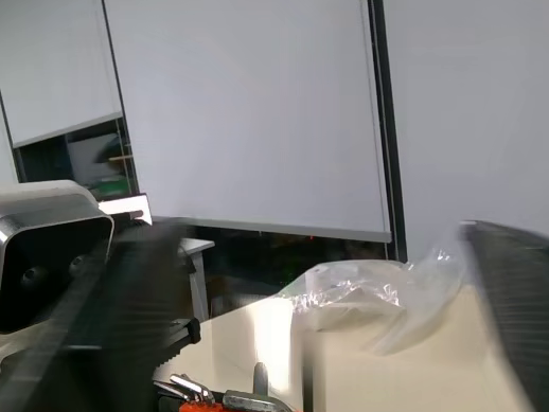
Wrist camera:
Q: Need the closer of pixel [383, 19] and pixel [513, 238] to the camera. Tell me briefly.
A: It's pixel [513, 238].
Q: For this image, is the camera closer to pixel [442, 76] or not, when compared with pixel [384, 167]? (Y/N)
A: Y
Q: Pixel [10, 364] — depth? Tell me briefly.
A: It's roughly 13.1 cm from the lens.
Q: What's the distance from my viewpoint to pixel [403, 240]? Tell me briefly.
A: 101.0 cm or so.
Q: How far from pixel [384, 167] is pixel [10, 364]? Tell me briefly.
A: Just about 98.4 cm.
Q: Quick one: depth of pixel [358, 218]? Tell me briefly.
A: Looks like 112.1 cm.
